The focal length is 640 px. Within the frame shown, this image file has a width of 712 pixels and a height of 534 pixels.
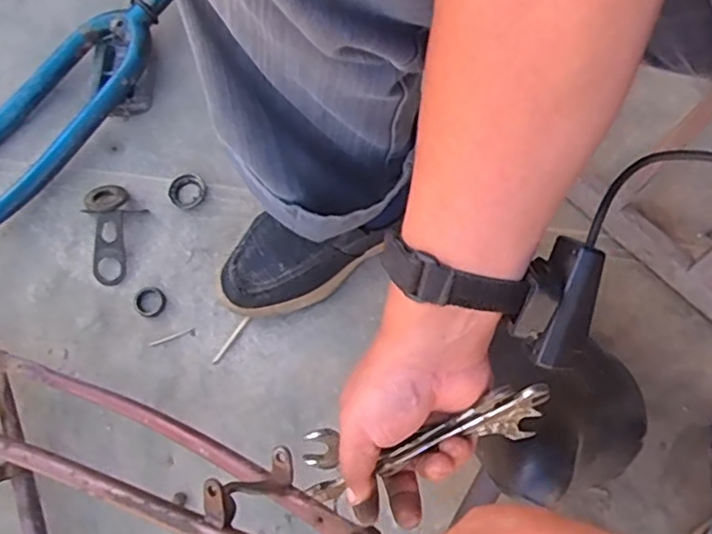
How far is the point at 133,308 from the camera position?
683 mm

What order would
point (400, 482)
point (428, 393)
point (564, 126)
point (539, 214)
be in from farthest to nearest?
point (400, 482) → point (428, 393) → point (539, 214) → point (564, 126)

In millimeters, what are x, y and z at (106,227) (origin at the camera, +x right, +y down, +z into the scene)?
(-267, -42, 688)

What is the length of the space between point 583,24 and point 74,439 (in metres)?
0.595

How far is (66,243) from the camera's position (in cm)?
70.2

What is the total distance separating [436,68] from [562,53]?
0.177ft

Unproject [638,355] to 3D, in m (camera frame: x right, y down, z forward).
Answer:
(0.286, 0.090, 0.653)

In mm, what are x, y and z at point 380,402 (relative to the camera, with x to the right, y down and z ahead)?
(14, 76, 362)

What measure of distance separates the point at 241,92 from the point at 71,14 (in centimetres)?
51.4

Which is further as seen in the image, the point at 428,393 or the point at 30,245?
the point at 30,245

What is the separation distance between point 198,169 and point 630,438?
1.676 feet

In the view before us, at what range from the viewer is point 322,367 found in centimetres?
66.5

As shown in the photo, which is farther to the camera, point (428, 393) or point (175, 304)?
point (175, 304)

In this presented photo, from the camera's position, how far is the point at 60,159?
0.709 metres

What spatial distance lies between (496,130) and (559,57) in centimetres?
4.0

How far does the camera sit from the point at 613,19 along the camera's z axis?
26.3cm

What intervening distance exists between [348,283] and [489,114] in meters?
0.417

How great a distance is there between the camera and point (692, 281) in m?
0.647

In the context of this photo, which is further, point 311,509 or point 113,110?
point 113,110

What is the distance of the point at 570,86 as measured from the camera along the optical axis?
0.280 metres

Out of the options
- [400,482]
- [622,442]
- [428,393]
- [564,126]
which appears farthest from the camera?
[622,442]

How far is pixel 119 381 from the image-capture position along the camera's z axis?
0.662 m

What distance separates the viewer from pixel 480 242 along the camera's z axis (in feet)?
1.064
